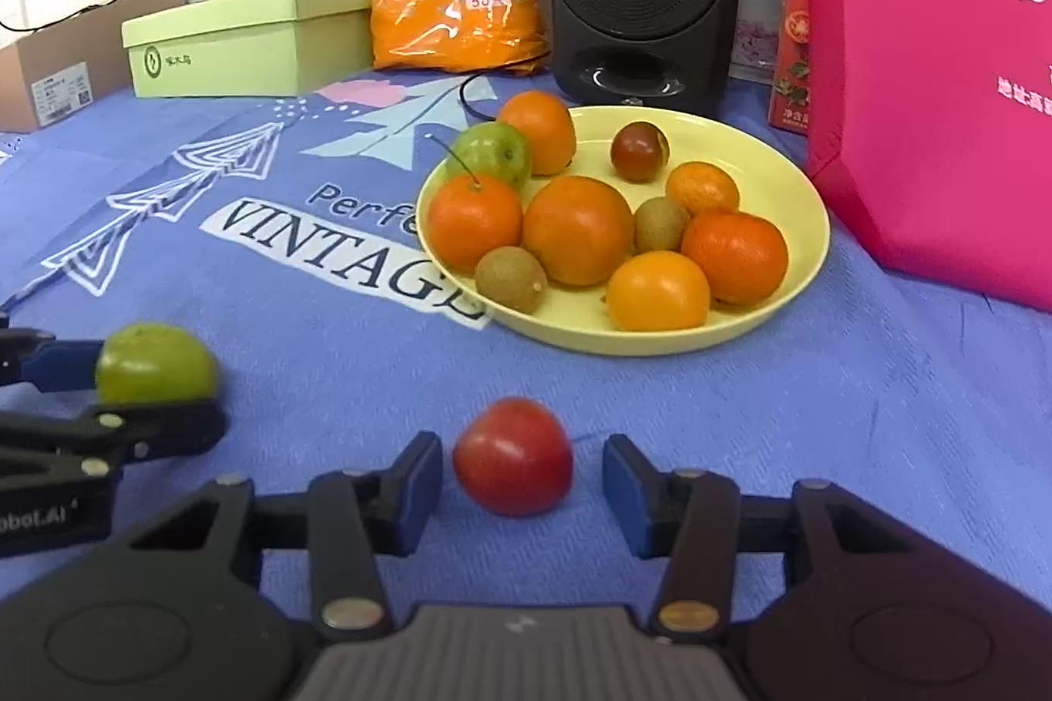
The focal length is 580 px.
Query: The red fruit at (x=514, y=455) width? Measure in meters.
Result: about 0.032 m
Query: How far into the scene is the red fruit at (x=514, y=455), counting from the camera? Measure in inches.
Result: about 5.6 in
